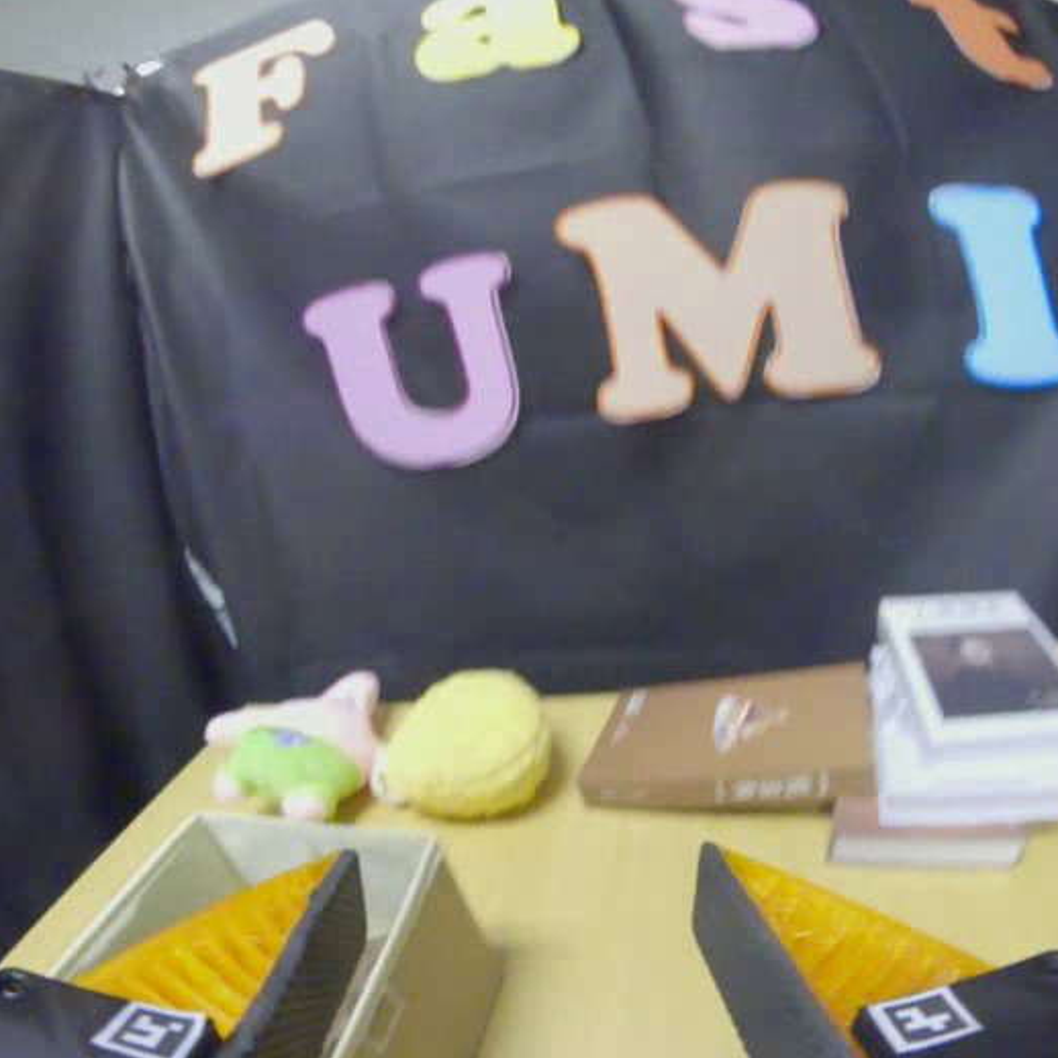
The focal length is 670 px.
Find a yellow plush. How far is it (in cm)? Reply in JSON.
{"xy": [468, 754], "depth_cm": 59.9}
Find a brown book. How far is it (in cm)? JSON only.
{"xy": [732, 740], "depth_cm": 60.1}
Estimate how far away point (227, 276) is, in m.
0.894
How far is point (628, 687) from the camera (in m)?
1.037
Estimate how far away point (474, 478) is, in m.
0.953
